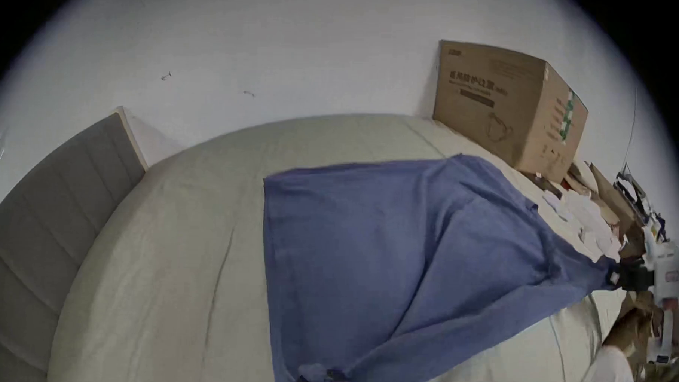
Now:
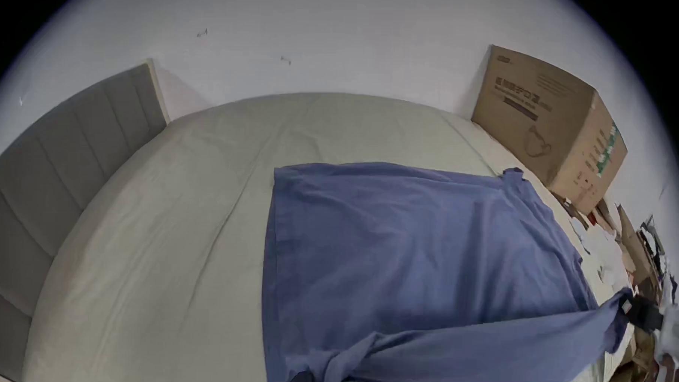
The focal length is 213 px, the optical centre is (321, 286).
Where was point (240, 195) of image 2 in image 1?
[231, 237]
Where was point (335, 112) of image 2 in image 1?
[302, 138]
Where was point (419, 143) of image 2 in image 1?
[384, 154]
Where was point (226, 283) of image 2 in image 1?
[234, 317]
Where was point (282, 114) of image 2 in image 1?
[253, 148]
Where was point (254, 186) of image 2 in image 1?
[241, 226]
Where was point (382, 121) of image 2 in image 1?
[347, 139]
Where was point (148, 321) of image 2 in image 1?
[170, 360]
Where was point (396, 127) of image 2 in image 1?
[361, 143]
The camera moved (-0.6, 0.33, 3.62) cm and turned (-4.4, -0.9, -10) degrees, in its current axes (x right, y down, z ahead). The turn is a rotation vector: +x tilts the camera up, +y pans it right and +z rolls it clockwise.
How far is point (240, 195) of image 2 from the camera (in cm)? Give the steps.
In image 1: (231, 237)
Lens distortion: too large to triangulate
Estimated depth ≈ 26.4 cm
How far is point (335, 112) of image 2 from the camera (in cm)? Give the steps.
In image 1: (302, 138)
Lens distortion: too large to triangulate
Estimated depth ≈ 47.6 cm
